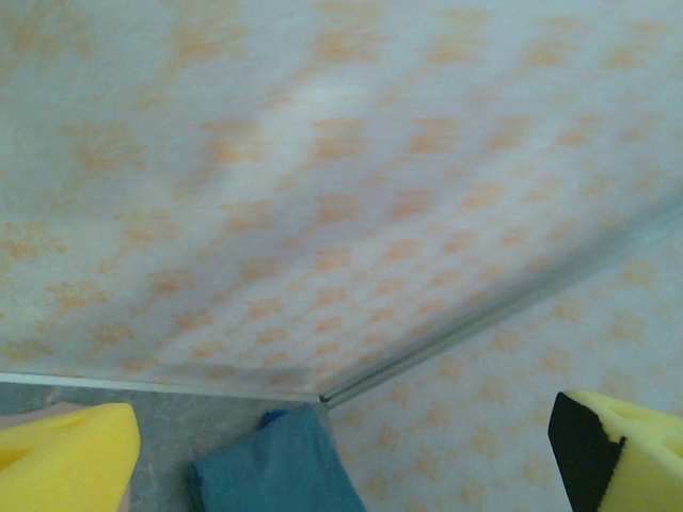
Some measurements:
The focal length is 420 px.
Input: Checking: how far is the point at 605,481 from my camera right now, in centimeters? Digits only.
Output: 7.5
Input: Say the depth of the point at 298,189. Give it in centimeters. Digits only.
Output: 40.3
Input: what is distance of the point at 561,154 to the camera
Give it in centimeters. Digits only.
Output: 48.2
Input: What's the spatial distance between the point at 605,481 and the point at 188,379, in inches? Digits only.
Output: 26.6
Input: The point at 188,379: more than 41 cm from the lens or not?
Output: Yes.
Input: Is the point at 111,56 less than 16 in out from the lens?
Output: Yes.
